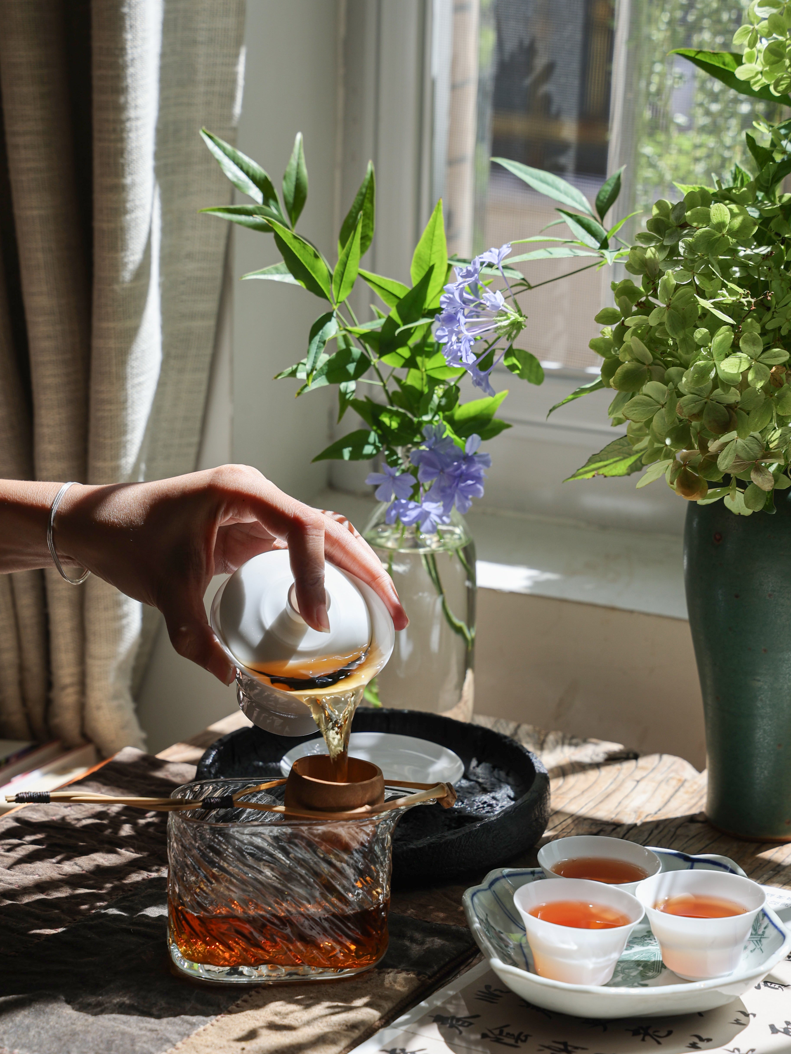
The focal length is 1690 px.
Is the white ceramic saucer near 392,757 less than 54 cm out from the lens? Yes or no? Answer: No
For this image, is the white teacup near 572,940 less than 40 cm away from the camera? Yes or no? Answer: No
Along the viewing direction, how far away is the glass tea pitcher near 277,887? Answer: About 81.4 cm
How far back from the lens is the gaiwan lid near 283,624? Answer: About 83.0 cm
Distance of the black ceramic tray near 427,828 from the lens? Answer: About 96.9 cm
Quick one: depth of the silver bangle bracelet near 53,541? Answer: About 93.9 cm
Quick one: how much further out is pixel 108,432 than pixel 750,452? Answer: About 40.0 cm
